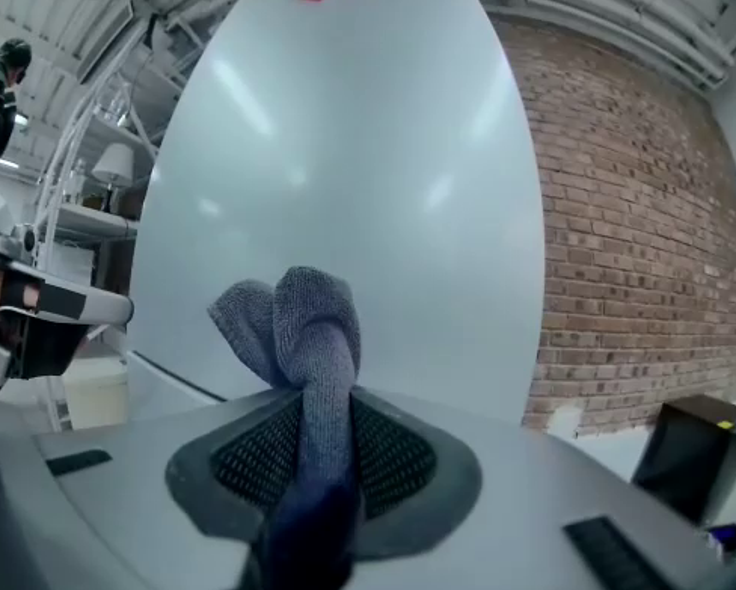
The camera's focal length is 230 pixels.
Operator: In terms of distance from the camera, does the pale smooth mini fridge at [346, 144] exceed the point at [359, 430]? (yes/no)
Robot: yes
